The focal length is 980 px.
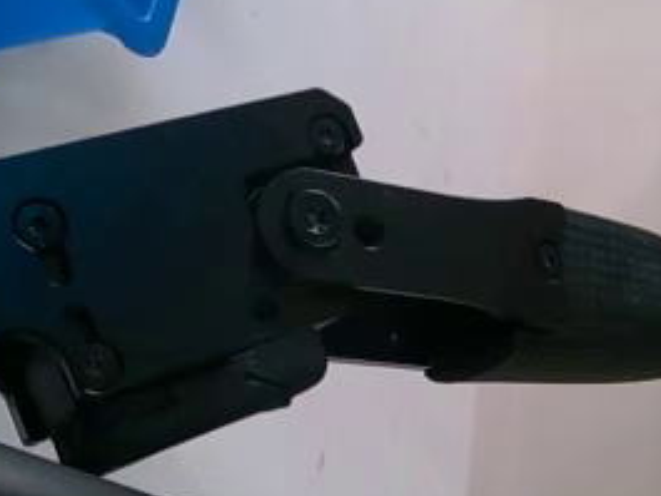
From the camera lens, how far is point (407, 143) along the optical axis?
502 mm

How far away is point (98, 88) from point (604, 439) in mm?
490

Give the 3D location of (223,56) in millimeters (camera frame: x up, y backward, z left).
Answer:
(70, -372, 39)

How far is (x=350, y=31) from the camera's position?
0.457 meters

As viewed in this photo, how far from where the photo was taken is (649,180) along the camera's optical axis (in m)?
0.694

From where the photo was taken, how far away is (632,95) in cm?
70.7

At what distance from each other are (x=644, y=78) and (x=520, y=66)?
108 mm

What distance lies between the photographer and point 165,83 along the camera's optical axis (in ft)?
1.126

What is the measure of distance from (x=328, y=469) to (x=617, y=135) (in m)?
0.393

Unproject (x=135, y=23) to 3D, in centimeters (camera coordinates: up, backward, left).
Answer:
(4.7, -21.5, 4.1)

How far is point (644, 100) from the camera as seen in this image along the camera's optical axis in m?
0.704

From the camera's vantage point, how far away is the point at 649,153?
69.7 cm

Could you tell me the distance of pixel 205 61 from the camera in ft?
1.189

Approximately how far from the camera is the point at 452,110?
55.5 cm

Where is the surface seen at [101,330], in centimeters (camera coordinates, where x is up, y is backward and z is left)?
(-0.7, -8.3, 1.9)
